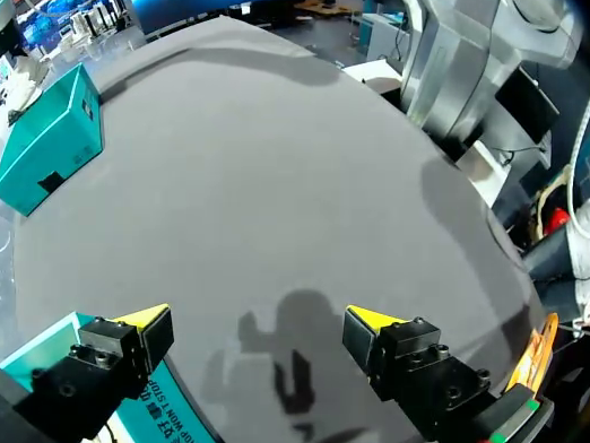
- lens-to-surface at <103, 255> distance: 29.8 cm
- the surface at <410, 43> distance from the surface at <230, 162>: 77.2 cm
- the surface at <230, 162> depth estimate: 38.0 cm
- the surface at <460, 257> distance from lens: 32.6 cm
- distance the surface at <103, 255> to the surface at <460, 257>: 59.2 cm
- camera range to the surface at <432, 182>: 38.3 cm
